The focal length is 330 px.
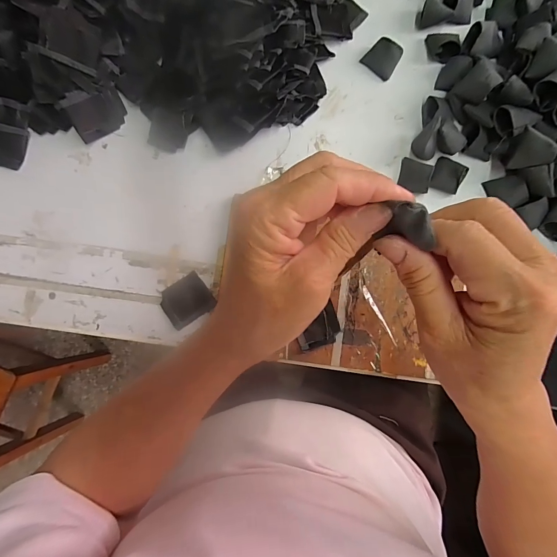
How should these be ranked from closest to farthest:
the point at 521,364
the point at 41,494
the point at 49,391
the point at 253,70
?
the point at 521,364, the point at 41,494, the point at 253,70, the point at 49,391

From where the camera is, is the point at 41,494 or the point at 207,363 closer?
the point at 207,363

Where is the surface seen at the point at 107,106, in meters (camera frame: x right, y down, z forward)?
(-0.202, -0.203, 0.393)

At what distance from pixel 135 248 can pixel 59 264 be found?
87 millimetres

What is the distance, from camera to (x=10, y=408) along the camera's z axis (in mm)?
1095

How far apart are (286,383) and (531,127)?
443 millimetres

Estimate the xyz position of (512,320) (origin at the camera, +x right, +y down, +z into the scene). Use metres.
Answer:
(0.092, 0.016, 0.131)

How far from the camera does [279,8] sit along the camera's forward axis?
1.164ft

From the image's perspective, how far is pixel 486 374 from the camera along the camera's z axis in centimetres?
14.8

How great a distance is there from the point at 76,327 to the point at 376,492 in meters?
0.35

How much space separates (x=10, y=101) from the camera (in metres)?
0.39

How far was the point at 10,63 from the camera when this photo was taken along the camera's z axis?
1.185 ft

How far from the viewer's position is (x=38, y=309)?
14.87 inches

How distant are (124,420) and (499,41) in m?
0.58

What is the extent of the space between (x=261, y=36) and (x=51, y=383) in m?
0.94

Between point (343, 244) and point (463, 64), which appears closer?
point (343, 244)

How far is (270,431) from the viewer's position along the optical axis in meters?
0.33

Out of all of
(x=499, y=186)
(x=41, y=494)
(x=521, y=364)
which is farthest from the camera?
(x=499, y=186)

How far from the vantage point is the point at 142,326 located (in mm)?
380

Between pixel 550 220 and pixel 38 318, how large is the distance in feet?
1.98

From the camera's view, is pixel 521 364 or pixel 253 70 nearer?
pixel 521 364

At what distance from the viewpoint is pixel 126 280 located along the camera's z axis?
15.11 inches

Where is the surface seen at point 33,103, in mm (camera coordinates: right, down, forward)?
(-286, -205, 389)
